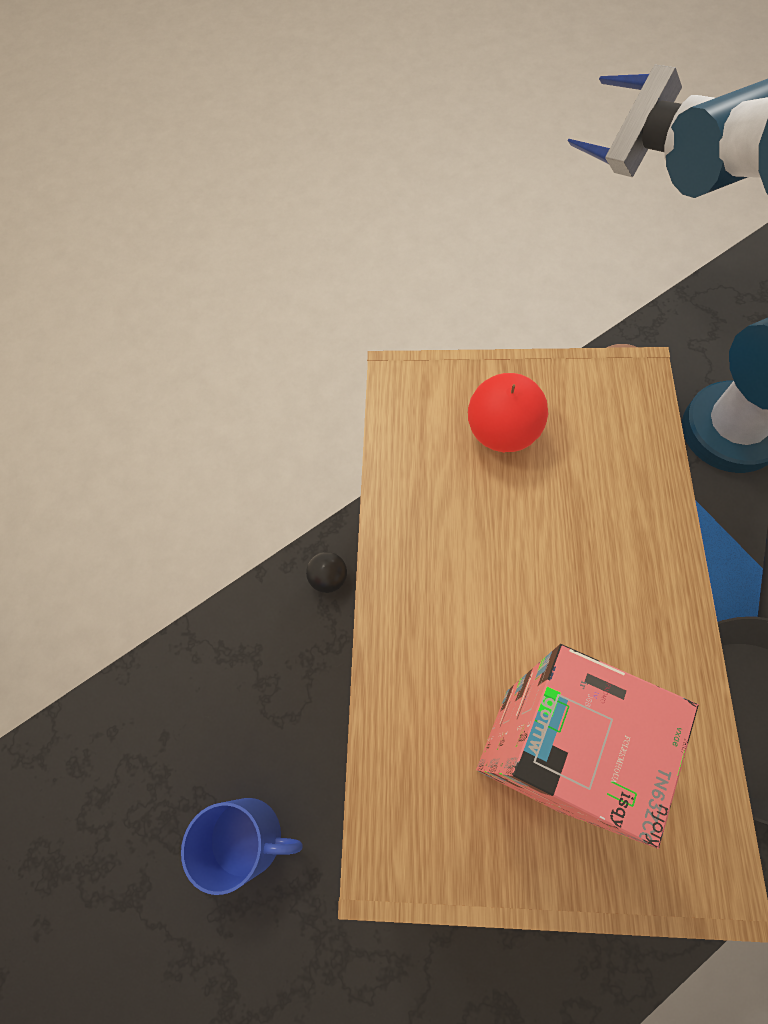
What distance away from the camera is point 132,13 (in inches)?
113.96

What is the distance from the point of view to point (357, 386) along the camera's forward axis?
1.986 metres

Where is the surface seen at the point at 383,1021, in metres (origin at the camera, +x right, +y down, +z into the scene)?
(-0.001, 0.563, 0.664)

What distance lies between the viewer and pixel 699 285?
102.3 centimetres

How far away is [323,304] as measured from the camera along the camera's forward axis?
6.984ft

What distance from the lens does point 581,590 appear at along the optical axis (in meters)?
0.501

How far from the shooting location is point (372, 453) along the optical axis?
1.850ft

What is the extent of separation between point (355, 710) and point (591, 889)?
20.7cm

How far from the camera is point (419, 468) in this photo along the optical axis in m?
0.555

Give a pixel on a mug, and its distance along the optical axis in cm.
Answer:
(232, 845), 73.6 cm

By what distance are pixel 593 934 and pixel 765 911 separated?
1.128 ft

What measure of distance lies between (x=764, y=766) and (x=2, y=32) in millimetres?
4118

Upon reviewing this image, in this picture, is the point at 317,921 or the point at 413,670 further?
the point at 317,921

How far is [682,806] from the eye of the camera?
0.436 metres

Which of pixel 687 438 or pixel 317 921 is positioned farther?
pixel 687 438

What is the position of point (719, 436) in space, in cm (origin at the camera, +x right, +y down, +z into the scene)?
(48.8, -11.0, 87.3)

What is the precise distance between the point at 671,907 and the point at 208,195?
2644mm

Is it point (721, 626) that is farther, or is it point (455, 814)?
point (721, 626)

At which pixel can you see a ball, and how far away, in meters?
(326, 572), 0.810 meters
